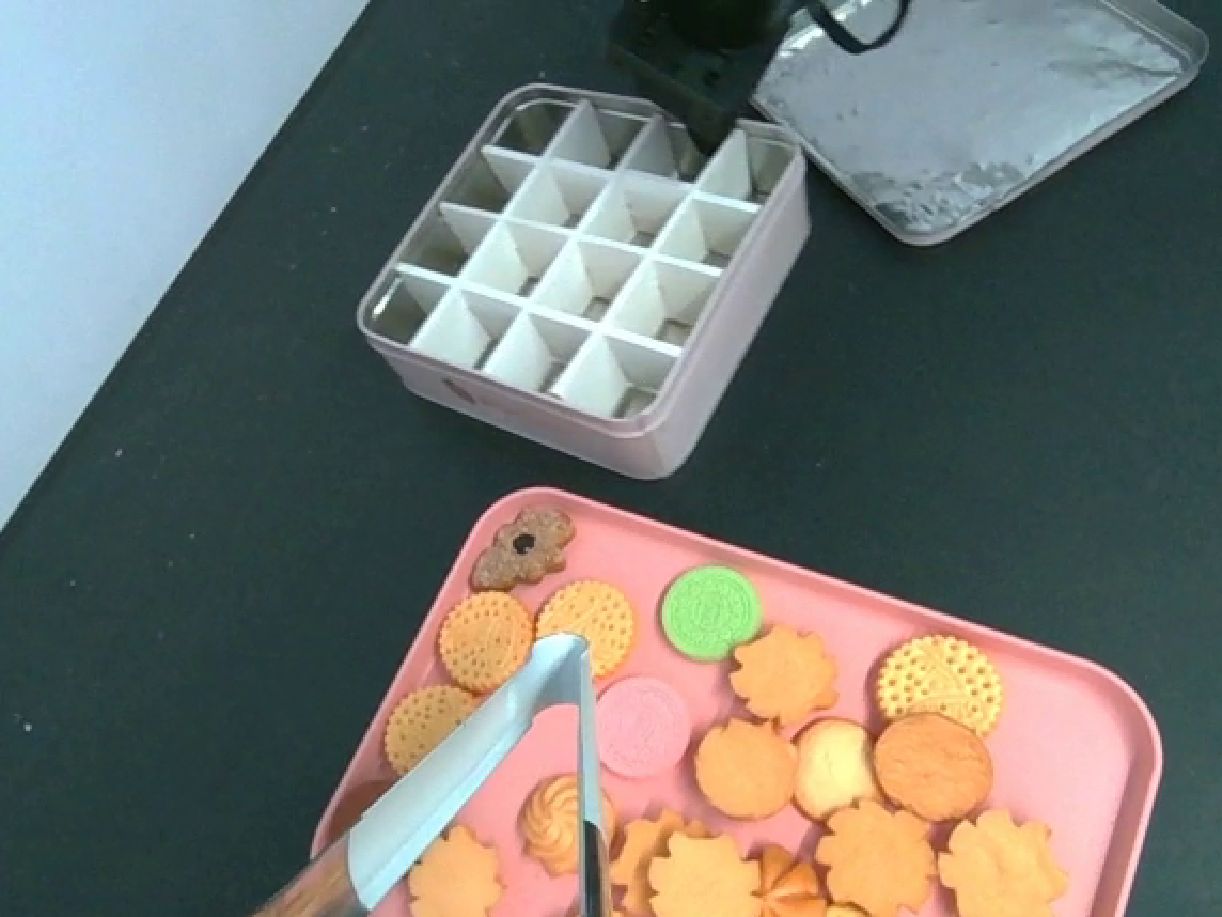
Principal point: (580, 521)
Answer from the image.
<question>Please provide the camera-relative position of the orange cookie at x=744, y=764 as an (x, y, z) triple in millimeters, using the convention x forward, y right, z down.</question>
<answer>376, 66, 99</answer>
